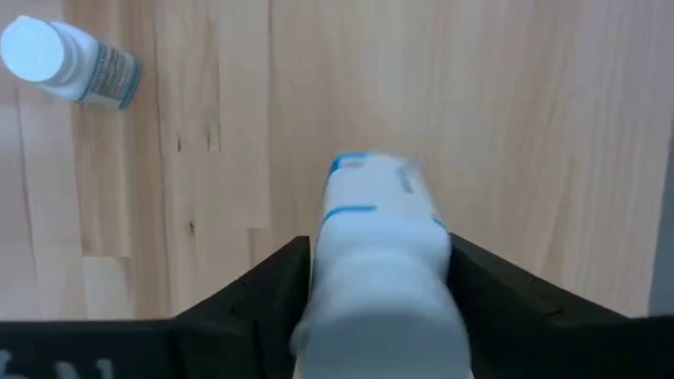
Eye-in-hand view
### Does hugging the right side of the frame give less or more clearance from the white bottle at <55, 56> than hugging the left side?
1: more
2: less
1: more

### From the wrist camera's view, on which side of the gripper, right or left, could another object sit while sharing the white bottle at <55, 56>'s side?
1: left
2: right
1: left

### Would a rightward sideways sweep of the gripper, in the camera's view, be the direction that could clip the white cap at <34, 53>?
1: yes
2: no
2: no

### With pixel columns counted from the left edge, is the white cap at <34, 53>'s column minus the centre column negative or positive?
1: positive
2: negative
2: negative

